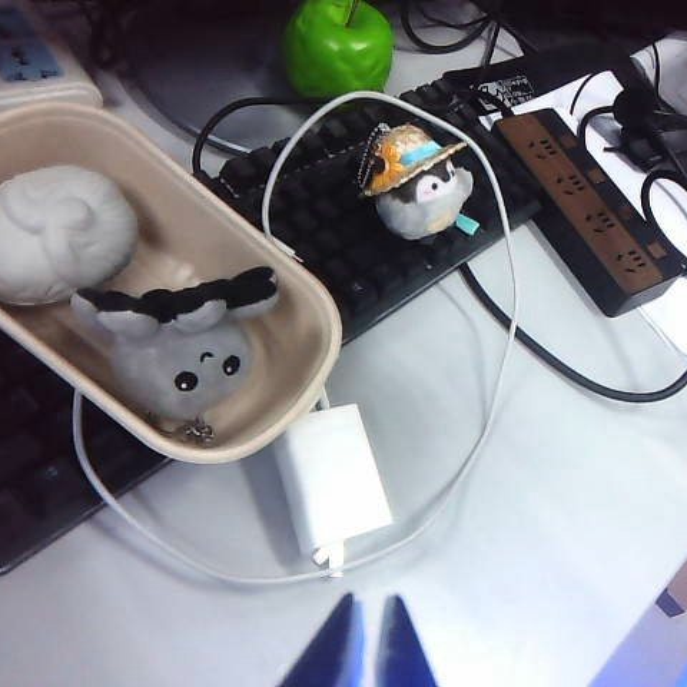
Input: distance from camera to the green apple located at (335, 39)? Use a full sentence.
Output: The green apple located at (335, 39) is at a depth of 45.7 cm.
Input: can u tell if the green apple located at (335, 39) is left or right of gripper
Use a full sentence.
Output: Compared with the jaws, the green apple located at (335, 39) is off to the left.
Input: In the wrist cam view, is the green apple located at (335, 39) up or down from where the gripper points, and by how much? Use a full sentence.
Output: The vertical component of the green apple located at (335, 39)'s offset from the gripper axis, in the wrist image, is 4.5 cm up.
